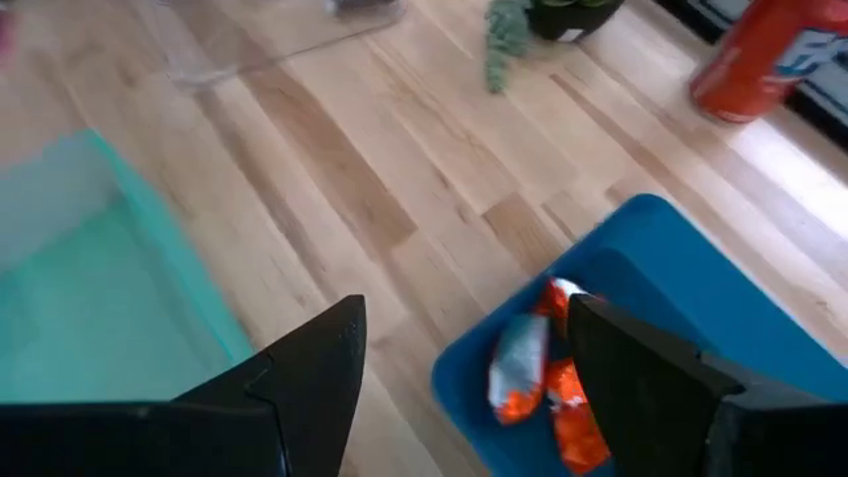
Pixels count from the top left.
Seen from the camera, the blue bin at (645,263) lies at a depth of 31.5 centimetres.
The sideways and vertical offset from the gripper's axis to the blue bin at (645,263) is 14.6 centimetres right and 7.2 centimetres down.
